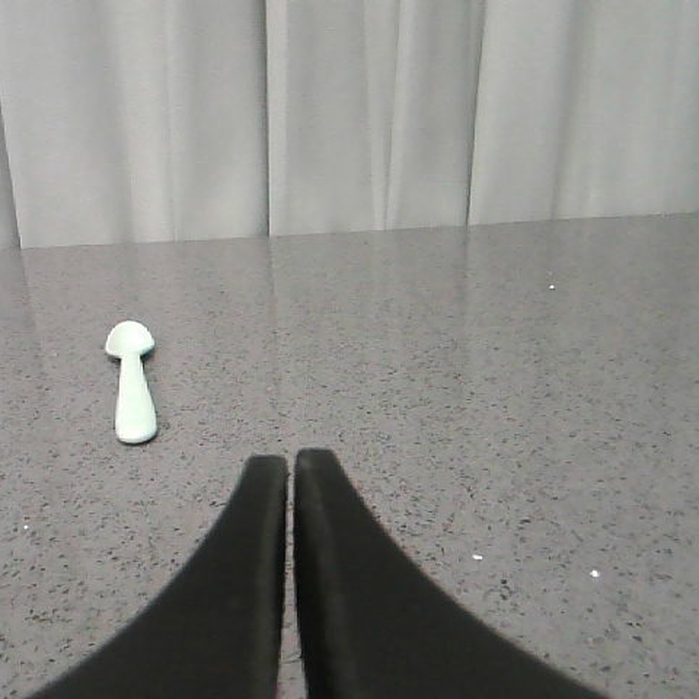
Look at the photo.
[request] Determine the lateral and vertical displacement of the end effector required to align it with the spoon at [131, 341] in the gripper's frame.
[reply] It's 100 mm left and 124 mm down.
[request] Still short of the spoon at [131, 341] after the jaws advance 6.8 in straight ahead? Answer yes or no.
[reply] yes
